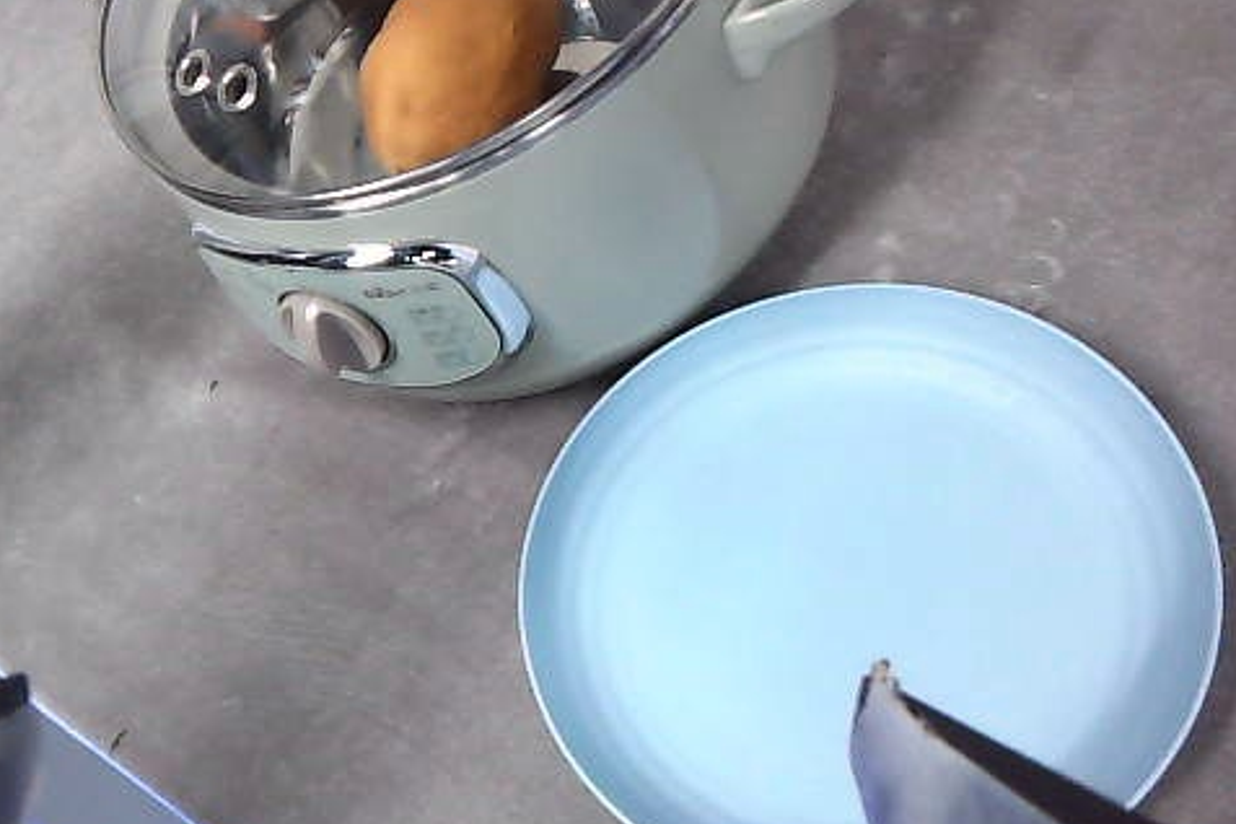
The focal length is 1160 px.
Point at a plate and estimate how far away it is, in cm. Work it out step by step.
Location: (871, 592)
Opposite edges: (551, 728), (1183, 446)
Size in pixels = √((1183 - 551)² + (728 - 446)²) = 692 px
Real size ≈ 20.1 cm
Distance from the camera = focal length × real size / size in pixels = 1160 × 20.1 / 692 = 33.7 cm
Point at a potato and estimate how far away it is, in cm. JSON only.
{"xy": [457, 53], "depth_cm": 40.2}
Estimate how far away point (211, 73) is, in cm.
43.0
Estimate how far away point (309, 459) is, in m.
0.480
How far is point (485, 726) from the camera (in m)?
0.402
